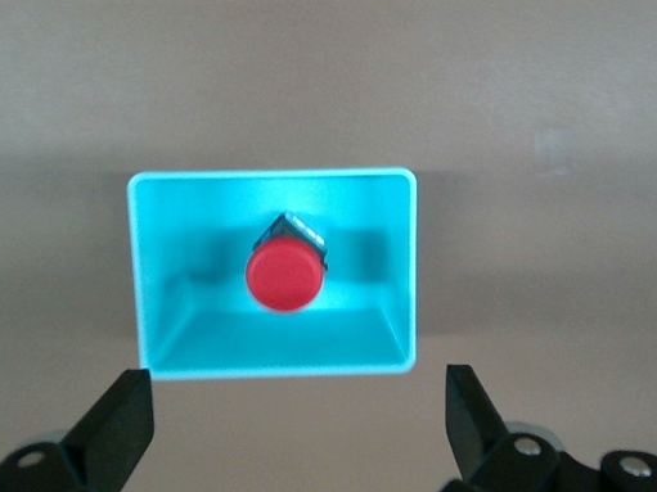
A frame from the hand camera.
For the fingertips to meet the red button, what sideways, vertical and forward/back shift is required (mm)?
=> Roughly 13 millimetres to the left, 17 millimetres up and 82 millimetres forward.
